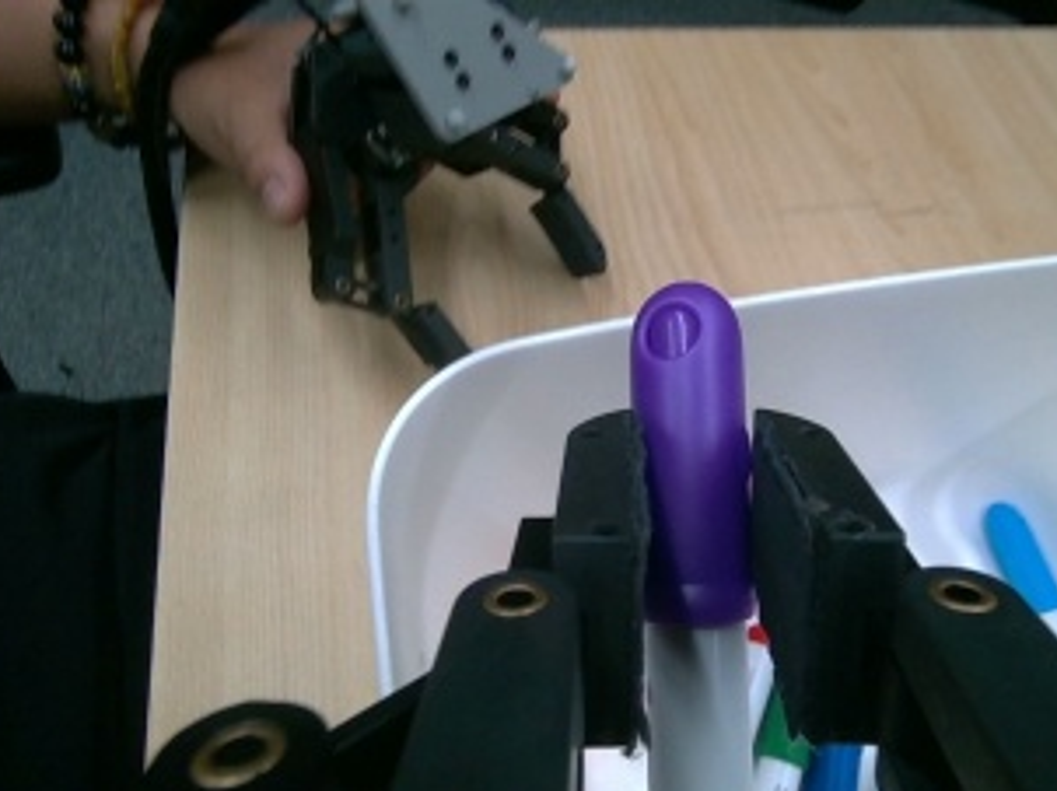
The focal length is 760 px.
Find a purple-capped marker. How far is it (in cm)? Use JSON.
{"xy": [687, 334], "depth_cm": 10.4}
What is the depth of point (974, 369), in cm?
23.6
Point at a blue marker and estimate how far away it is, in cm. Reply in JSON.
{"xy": [1013, 540], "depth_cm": 30.1}
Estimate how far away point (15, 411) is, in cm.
33.2
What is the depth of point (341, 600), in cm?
27.0
